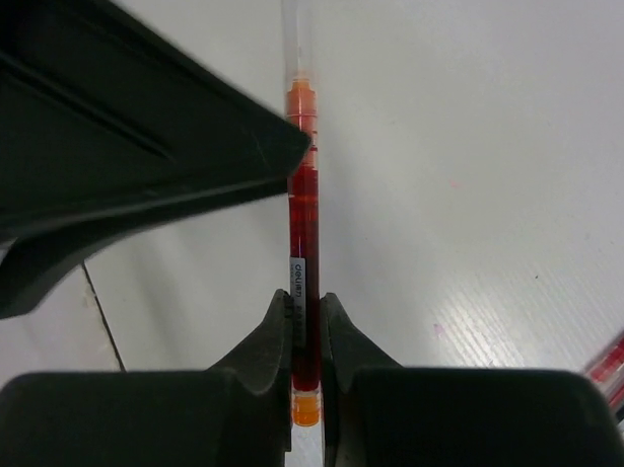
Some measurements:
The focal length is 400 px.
distance to pixel column 232, row 57 minus distance to pixel column 464, row 250:
3.2 in
pixel column 237, row 11/pixel column 28, row 70 closer to camera:
Pixel column 28, row 70
depth to pixel column 447, row 154:
12.2 in
pixel column 464, row 250 / pixel column 237, row 11 distance:
12.0 in
distance from pixel column 561, row 130 to pixel column 28, row 70:
12.6 in
